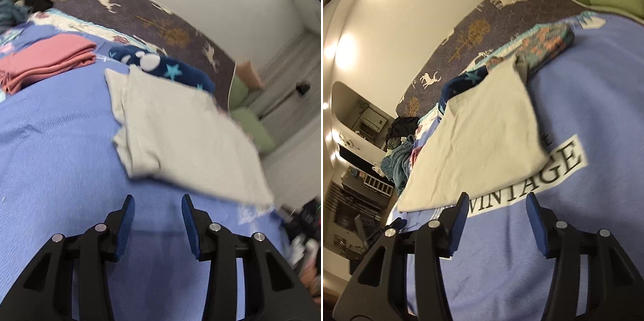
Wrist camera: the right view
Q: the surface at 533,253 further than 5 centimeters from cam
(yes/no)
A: Yes.
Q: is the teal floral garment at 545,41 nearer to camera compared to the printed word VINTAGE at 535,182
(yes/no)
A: No.
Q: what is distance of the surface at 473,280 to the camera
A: Roughly 12.5 centimeters from the viewpoint.
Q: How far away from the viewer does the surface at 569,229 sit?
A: Approximately 6.6 centimeters.
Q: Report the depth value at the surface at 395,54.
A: Estimated at 110.8 centimeters.
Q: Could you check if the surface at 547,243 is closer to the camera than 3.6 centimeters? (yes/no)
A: No.
